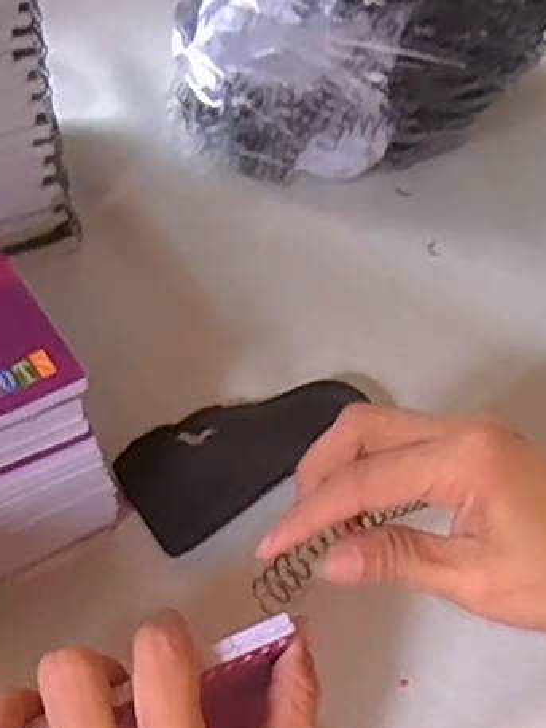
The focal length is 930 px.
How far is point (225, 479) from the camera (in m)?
0.424
